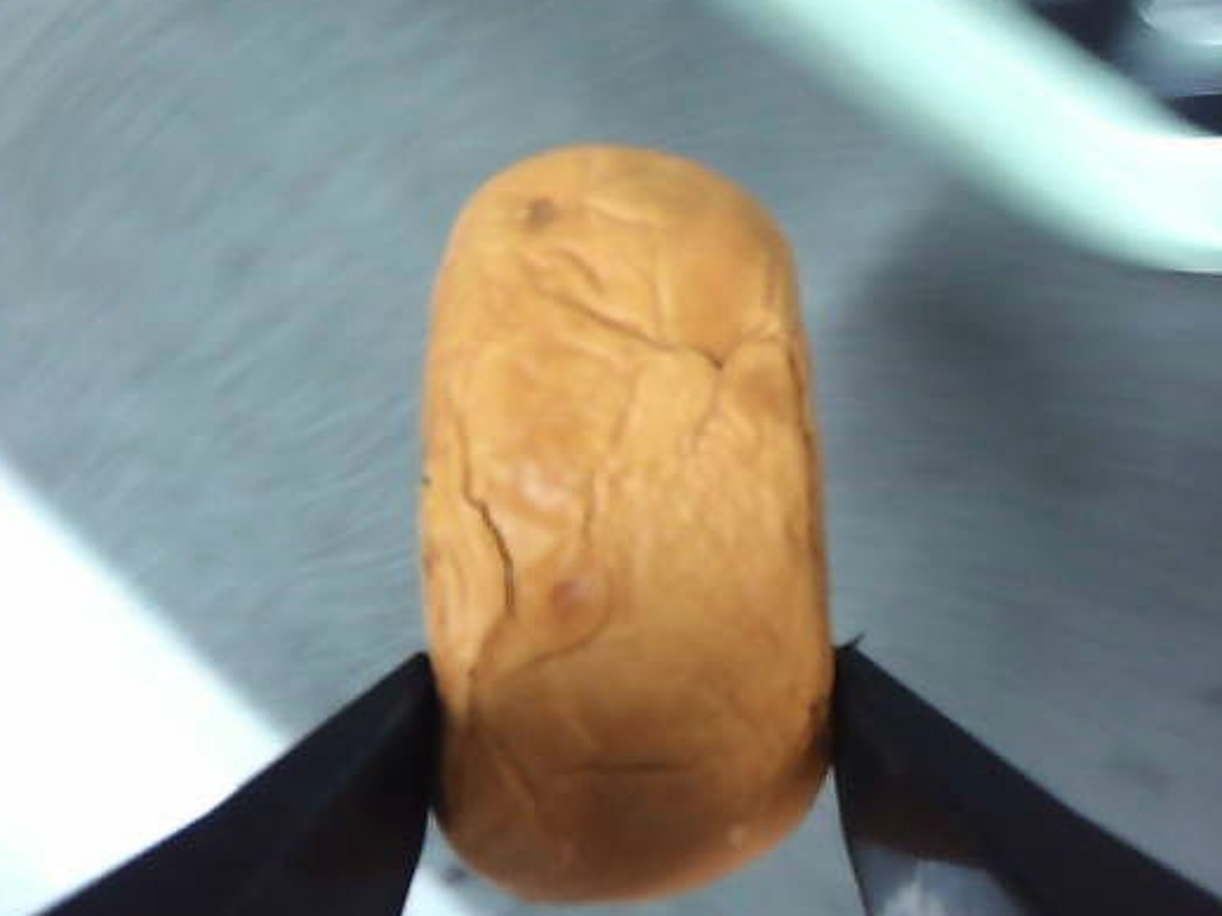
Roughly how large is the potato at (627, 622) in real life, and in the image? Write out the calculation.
Real span ~ 8.3 cm
Endpoints: (598, 148), (645, 895)
Apparent span = sqrt((645 - 598)**2 + (895 - 148)**2) = 748 px
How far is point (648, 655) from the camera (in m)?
0.104
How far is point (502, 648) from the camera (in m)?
0.104
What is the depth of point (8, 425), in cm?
29.3
